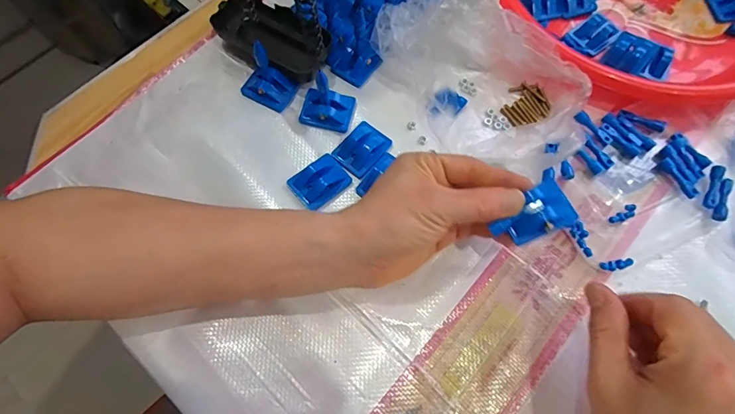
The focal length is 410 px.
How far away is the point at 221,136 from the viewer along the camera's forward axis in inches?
13.81

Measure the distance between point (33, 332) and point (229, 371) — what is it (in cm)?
115.1

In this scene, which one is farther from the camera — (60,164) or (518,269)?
(60,164)

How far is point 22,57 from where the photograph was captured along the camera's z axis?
133.9 centimetres

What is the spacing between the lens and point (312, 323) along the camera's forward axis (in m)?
0.298

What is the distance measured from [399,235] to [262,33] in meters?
0.263

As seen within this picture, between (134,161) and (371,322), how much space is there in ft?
0.784

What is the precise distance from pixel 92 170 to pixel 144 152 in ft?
0.142

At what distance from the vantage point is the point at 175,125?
1.172 ft

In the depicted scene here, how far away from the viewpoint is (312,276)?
27.1 cm

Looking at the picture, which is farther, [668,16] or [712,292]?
[668,16]

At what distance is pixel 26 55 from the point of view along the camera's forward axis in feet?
4.404

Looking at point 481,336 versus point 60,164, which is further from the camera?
point 60,164

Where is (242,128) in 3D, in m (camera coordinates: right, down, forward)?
(-0.108, -0.068, 0.355)

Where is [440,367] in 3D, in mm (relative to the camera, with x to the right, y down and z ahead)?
(52, 113, 288)

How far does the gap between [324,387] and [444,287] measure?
0.112 m

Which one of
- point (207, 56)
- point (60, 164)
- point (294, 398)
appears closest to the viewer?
point (294, 398)

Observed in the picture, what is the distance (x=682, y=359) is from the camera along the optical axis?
195mm

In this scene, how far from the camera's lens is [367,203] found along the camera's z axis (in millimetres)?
269

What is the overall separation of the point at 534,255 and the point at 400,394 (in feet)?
0.476

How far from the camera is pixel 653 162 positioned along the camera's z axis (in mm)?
345

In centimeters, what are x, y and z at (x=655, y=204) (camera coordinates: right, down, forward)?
(23.6, -0.2, 33.5)

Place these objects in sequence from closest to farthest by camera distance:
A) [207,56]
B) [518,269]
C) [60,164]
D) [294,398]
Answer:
1. [294,398]
2. [518,269]
3. [60,164]
4. [207,56]
